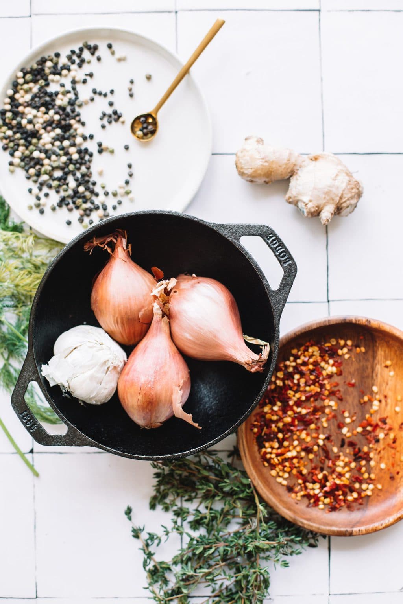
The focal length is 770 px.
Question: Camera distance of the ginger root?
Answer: Around 51.7 centimetres.

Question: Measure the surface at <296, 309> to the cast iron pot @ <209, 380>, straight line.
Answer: Looks like 8.1 centimetres.

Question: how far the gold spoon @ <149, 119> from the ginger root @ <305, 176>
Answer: roughly 11.3 centimetres

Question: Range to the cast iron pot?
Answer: 52.0 centimetres, roughly.

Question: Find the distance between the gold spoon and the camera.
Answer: The camera is 52.7 centimetres from the gold spoon.

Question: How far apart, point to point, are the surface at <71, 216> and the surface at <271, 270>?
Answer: Best guess: 14.4 centimetres.

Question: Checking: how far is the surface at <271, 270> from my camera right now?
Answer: About 53.7 centimetres.

